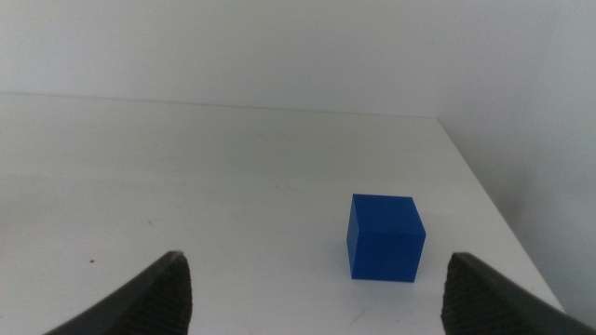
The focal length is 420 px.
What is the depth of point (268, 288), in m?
0.33
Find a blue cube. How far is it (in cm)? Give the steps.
Location: (382, 236)
Opposite edges: (384, 280), (389, 195)
Apparent size = √((389 - 384)² + (280 - 195)²) = 85 px
True size ≈ 7.0 cm
Depth = focal length × true size / apparent size = 420 × 7.0 / 85 = 34.6 cm
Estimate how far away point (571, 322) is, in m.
0.08
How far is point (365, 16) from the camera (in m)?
0.59
